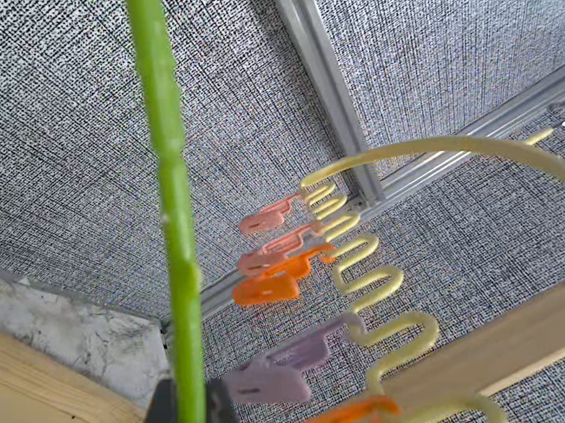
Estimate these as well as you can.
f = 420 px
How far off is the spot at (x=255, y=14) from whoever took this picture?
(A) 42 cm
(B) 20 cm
A
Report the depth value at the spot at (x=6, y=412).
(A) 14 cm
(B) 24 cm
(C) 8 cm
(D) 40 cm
D
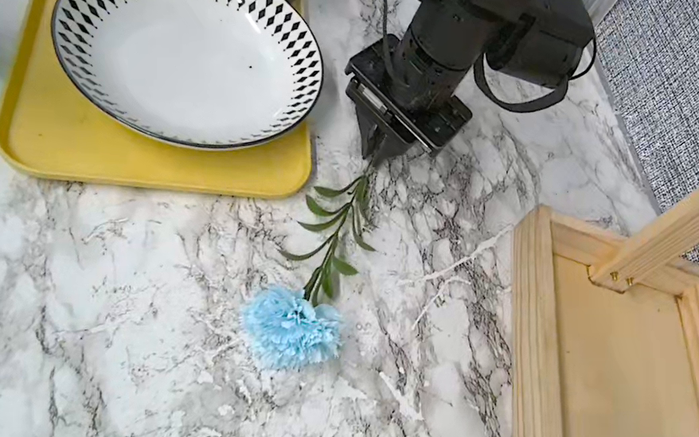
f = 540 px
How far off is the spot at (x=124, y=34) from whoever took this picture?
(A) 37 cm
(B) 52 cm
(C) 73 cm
B
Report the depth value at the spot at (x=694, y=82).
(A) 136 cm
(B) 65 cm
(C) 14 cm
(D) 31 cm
B
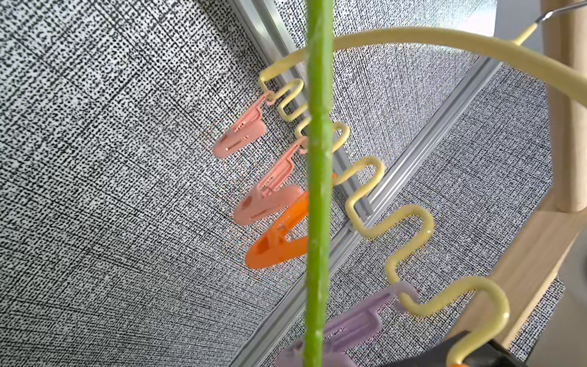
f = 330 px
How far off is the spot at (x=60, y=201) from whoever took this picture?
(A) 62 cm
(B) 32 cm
B
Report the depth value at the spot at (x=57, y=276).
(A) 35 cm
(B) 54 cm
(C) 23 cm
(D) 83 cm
A
